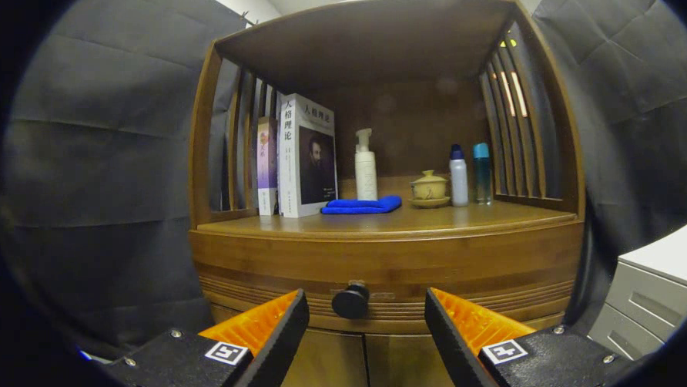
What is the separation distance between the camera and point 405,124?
2.048ft

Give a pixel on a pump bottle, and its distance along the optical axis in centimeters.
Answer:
(365, 166), 54.7 centimeters

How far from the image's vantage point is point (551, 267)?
0.205m

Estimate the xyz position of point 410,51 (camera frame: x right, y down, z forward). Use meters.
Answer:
(0.133, -0.343, 0.439)

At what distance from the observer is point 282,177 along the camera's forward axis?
0.488 meters

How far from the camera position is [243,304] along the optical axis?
1.096 feet

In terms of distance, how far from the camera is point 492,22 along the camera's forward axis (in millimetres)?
281

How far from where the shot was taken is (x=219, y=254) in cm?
34.3

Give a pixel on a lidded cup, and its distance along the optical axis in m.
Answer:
[429,189], 0.487 m

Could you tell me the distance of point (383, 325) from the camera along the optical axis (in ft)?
0.889

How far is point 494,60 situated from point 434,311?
1.772ft

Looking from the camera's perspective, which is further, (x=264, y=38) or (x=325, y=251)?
(x=264, y=38)

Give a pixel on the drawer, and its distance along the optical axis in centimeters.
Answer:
[387,276], 26.8 centimeters

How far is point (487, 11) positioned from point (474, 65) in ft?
0.775

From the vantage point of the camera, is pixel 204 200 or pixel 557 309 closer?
pixel 557 309

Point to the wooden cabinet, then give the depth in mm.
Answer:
(544,260), 209 mm

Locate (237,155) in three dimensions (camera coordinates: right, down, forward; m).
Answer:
(-0.229, -0.091, 0.504)

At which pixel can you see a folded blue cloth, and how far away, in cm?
[363,205], 49.8 cm

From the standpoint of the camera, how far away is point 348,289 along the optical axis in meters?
0.262

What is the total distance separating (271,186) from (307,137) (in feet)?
0.474

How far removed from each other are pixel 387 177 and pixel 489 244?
0.431 m

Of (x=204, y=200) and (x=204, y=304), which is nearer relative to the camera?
(x=204, y=200)

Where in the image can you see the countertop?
(405,216)
